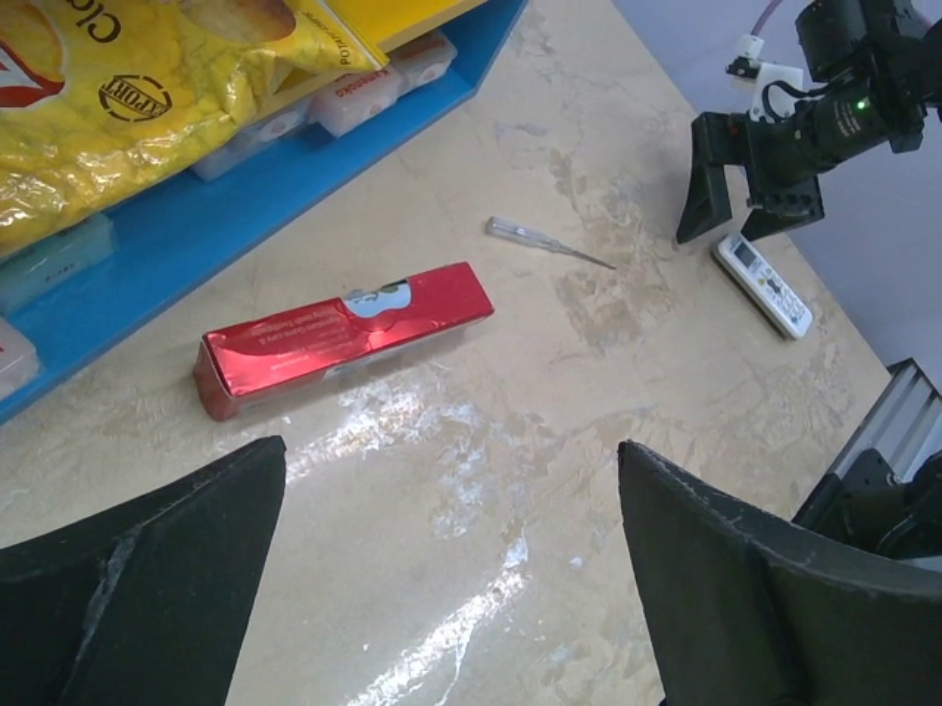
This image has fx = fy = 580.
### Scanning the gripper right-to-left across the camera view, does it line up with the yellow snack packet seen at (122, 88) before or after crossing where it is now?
after

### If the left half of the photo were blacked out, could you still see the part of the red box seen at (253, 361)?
no

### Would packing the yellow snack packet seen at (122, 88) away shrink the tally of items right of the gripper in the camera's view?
no

